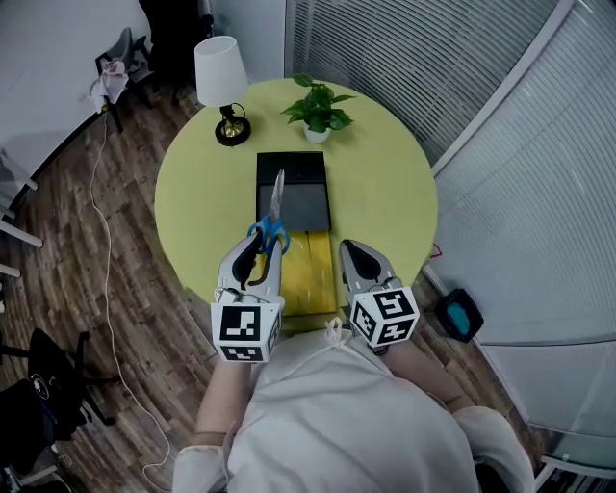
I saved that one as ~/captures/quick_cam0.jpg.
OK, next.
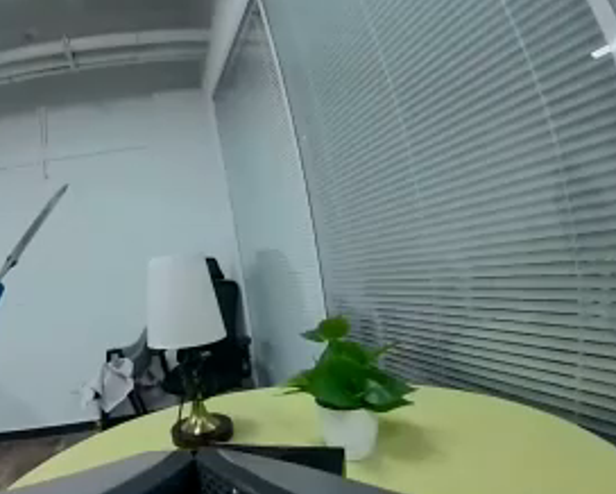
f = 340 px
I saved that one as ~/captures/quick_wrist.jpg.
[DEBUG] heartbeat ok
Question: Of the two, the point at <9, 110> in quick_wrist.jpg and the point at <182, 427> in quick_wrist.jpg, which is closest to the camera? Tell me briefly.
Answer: The point at <182, 427> in quick_wrist.jpg sits closer.

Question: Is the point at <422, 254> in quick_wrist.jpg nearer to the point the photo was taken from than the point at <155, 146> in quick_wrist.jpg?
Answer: Yes.

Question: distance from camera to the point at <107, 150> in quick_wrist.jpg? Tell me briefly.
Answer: About 7.5 ft from the camera.

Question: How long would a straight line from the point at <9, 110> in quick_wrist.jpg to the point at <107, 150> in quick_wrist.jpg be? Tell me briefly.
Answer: Looks like 3.1 ft.

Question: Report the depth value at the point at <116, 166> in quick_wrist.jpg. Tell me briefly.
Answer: 7.6 ft.

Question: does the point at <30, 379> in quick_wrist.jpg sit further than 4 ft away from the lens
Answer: Yes.

